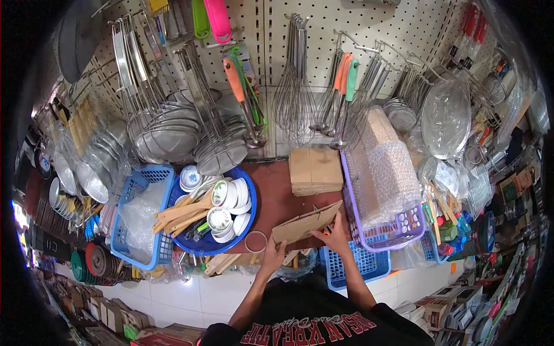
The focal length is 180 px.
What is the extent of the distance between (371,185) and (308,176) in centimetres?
25.2

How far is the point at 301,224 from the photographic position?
46.1cm

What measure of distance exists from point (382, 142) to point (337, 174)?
278 mm

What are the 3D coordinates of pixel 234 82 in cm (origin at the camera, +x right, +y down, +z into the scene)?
(-9.6, -17.9, 30.1)

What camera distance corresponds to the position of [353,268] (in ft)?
1.403

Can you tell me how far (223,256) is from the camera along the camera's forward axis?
0.870 metres

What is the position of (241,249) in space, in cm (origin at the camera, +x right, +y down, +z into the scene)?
(-16.6, 29.2, 62.7)

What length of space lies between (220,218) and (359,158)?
52.6 centimetres

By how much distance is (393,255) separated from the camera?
0.914 meters

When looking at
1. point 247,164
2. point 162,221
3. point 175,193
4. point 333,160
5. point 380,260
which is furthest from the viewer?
point 380,260

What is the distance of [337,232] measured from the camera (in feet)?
1.616

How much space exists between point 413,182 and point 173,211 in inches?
27.72

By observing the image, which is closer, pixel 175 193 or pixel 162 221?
pixel 162 221

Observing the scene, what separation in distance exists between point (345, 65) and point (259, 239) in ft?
2.012

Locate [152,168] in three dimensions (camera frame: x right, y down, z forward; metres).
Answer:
(-0.558, -0.027, 0.599)

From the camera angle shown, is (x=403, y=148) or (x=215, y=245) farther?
(x=215, y=245)

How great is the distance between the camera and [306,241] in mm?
636

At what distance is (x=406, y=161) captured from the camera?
386mm

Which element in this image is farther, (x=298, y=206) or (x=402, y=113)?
(x=298, y=206)

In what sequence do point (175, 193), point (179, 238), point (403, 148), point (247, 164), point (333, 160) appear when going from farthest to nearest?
1. point (247, 164)
2. point (333, 160)
3. point (175, 193)
4. point (179, 238)
5. point (403, 148)

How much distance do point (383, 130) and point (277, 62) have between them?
35.0 centimetres

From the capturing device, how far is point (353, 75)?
304 mm

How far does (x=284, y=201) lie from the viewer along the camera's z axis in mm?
712
